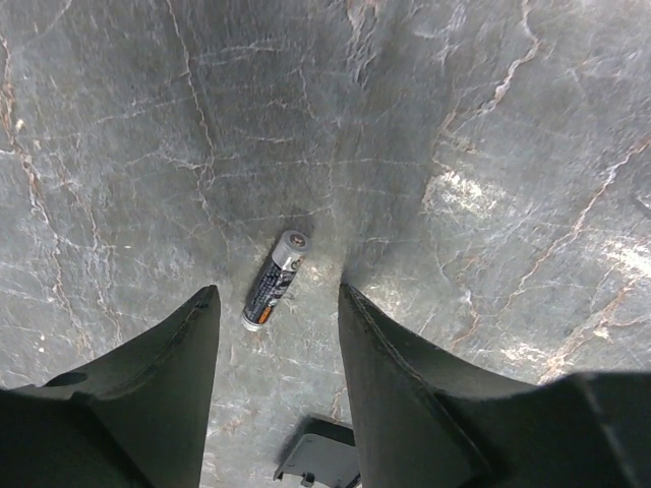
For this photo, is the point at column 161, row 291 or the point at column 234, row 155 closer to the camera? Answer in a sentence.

When the point at column 161, row 291 and the point at column 234, row 155 are compared by distance to the camera, the closer is the point at column 234, row 155.

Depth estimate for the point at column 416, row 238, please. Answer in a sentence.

The camera's distance to the point at column 416, row 238 comes out to 0.136 m.

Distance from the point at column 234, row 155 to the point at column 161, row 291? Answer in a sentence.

Taking depth into account, the point at column 161, row 291 and the point at column 234, row 155 are 0.068 m apart.

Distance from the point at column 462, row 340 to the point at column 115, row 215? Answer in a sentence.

The real-world distance between the point at column 115, row 215 and the point at column 462, row 340 is approximately 0.128 m.

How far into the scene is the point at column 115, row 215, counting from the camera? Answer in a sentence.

The camera's distance to the point at column 115, row 215 comes out to 0.143 m.

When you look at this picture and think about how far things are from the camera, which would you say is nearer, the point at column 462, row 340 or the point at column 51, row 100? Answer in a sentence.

Of the point at column 462, row 340 and the point at column 51, row 100, the lower depth value goes to the point at column 51, row 100.

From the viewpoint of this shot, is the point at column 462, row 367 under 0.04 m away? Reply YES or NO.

NO

